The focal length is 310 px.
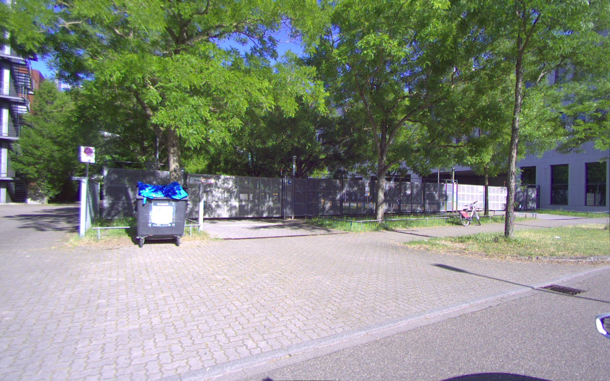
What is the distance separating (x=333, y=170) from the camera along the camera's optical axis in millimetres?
25123

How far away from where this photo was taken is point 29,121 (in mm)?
26734

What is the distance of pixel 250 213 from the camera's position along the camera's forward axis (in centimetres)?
1633

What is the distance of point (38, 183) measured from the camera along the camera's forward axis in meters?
28.2

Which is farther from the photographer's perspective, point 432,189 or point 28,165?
point 28,165

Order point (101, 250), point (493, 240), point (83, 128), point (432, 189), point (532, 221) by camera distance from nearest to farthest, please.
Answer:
point (101, 250) → point (493, 240) → point (83, 128) → point (532, 221) → point (432, 189)

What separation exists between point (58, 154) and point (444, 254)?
30775 millimetres

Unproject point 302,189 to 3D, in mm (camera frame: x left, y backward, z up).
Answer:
(245, -17794, 181)

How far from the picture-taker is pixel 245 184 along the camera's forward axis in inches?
642

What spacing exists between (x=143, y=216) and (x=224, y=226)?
15.2 feet

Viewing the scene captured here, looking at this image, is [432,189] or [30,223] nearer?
[30,223]

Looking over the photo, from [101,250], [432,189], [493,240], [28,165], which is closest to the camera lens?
[101,250]

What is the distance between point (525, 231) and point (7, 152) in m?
38.2

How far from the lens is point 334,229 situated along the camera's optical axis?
1219 centimetres

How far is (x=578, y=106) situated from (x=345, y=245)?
38.1 feet

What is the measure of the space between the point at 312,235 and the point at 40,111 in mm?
28719

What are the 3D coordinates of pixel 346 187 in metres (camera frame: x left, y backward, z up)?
(-2.43, -19.42, 0.32)

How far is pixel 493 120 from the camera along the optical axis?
12.3 m

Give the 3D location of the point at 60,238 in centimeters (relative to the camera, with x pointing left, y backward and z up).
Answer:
(652, -827, -116)

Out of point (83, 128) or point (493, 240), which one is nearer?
point (493, 240)

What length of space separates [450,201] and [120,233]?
23.1 m

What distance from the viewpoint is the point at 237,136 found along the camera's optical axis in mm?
19615

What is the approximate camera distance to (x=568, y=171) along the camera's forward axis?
2966 cm
